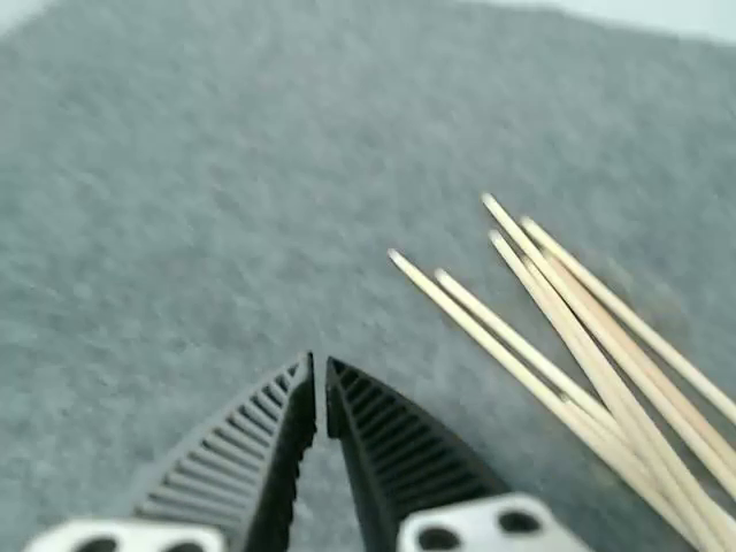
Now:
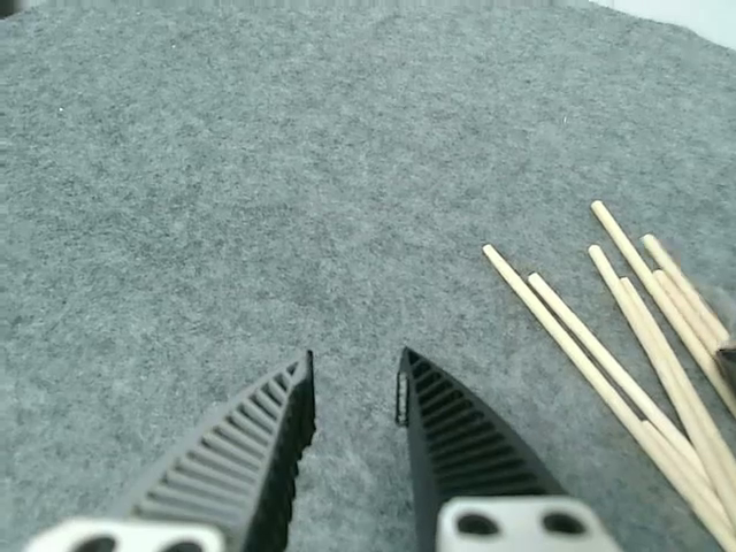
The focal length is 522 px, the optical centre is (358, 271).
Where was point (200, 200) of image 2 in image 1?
[111, 259]
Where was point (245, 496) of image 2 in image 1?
on the gripper
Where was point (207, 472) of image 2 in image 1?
on the gripper
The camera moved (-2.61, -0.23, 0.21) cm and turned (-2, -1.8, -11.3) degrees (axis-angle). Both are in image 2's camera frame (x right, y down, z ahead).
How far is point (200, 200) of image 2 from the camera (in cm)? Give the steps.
Same point in image 1: (111, 259)
Lens distortion: small
Without the rotation = (111, 259) rotated by (2, 1.8, 11.3) degrees = (139, 195)
Shift in x = 139 − 200 = -61 px
Pixels from centre = 139 − 358 = -219 px
Depth = (focal length × move right − pixels from centre × move ahead) ÷ shift = (522 × (-2.61) − (-219) × 0.21) ÷ (-61) = (-1362.42 − (-45.99)) ÷ (-61) = -1316.43 ÷ (-61) = 21.6 cm
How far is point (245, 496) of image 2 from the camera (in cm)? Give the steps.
Same point in image 1: it moves with the camera, so can't triangulate
Depth ≈ 8.1 cm
